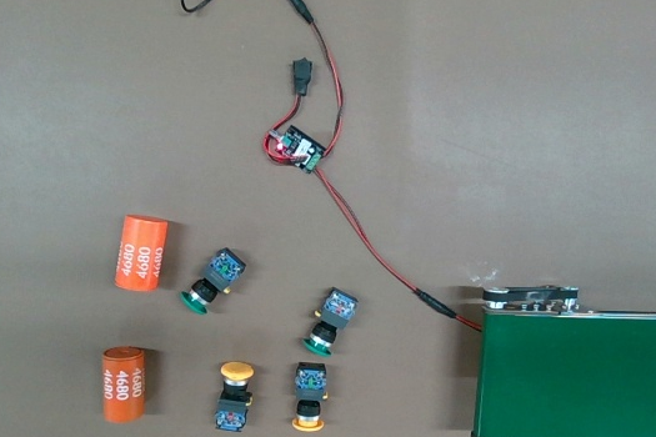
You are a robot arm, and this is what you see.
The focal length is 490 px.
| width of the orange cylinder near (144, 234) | 4.5 centimetres |
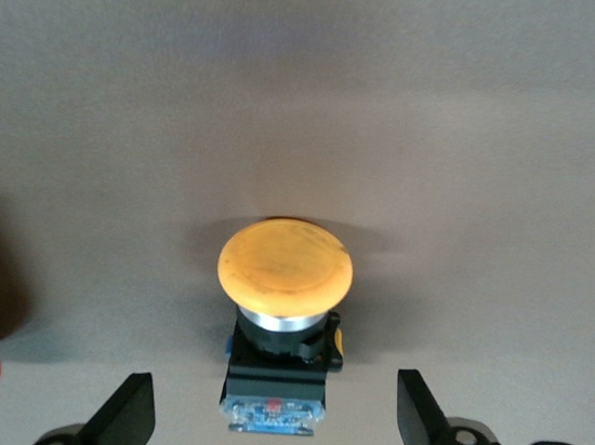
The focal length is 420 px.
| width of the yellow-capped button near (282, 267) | 3.8 centimetres |
